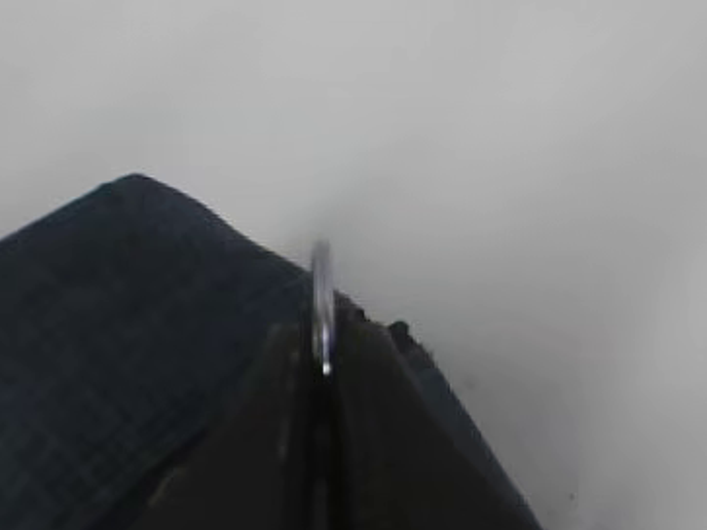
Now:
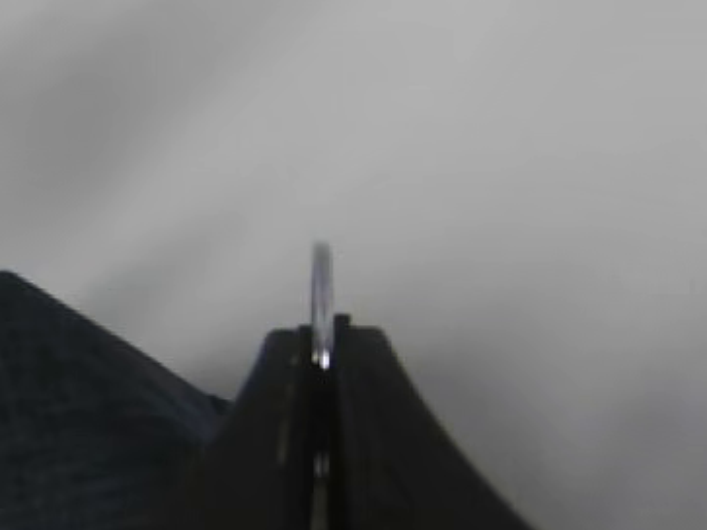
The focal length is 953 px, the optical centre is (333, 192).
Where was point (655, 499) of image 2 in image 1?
[572, 350]
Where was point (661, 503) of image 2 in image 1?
[577, 353]
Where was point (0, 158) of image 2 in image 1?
out of view
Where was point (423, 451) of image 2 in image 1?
on the gripper
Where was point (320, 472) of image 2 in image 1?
on the gripper
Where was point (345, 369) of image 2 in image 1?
on the gripper
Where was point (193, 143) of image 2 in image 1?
[141, 82]
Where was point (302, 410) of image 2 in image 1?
on the gripper
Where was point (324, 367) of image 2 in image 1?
on the gripper
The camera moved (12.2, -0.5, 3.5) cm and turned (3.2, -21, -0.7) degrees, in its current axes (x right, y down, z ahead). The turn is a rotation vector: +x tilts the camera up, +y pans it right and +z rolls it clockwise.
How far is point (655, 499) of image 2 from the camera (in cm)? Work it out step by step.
Match in image 1: (572, 350)
Lens distortion: small
With the camera's turn undone = (572, 350) rotated by (-3.2, 21, 0.7) degrees = (1006, 447)
Disparity in x = 1006 - 655 = 351 px
Pixels from centre = 1006 - 333 = 673 px
Depth = (focal length * move right - pixels from centre * move ahead) / disparity = (953 * 12.2 - 673 * 3.5) / 351 = (11626.6 - 2355.5) / 351 = 9271.1 / 351 = 26.4 cm
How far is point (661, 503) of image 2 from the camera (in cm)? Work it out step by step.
Match in image 1: (577, 353)
Lens distortion: small
With the camera's turn undone = (577, 353) rotated by (-3.2, 21, 0.7) degrees = (1013, 451)
Disparity in x = 1013 - 661 = 352 px
Pixels from centre = 1013 - 333 = 680 px
Depth = (focal length * move right - pixels from centre * move ahead) / disparity = (953 * 12.2 - 680 * 3.5) / 352 = (11626.6 - 2380) / 352 = 9246.6 / 352 = 26.3 cm
